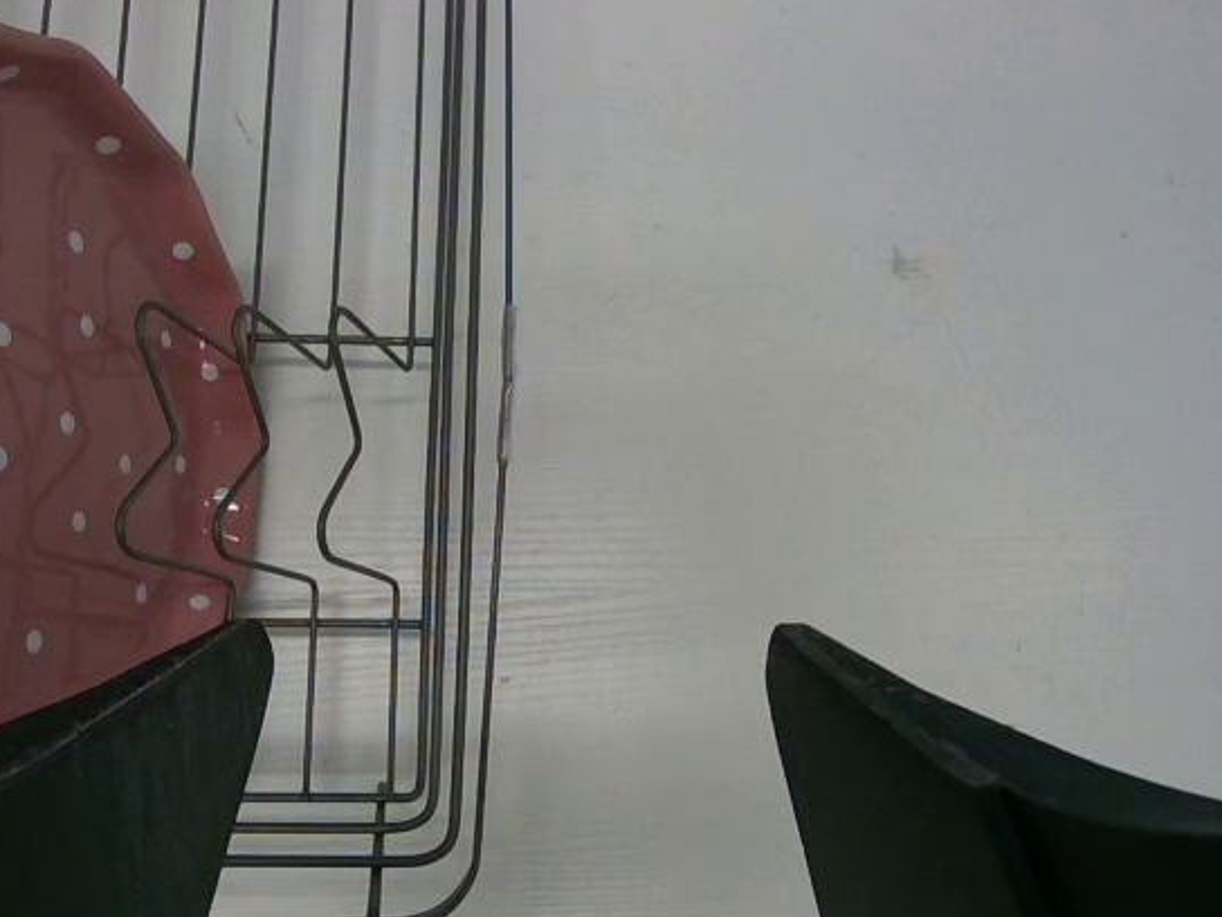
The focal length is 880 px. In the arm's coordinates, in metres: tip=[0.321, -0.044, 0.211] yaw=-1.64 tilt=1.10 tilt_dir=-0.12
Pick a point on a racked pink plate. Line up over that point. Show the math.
Racked pink plate: pixel (16, 205)
Going straight down, the gripper lands at: (487, 690)
Offset right in the picture ≈ -0.133 m
Offset up in the picture ≈ 0.123 m
Picture right, in the arm's axes = (cos(yaw), sin(yaw)) = (cos(-1.64), sin(-1.64)) = (-0.069, -0.998)
Picture up, in the arm's axes = (-sin(yaw), cos(yaw)) = (0.998, -0.069)
Move = offset right × picture right + offset up × picture up = -0.133 × (-0.069, -0.998) + 0.123 × (0.998, -0.069) = (0.132, 0.124) m
New position = tip + move = (0.321, -0.044) + (0.132, 0.124) = (0.453, 0.080) m
Length of the move = √(0.132² + 0.124²) = 0.181 m
Lined up already (within 0.02 m)? 0.181 ≥ 0.02, so no
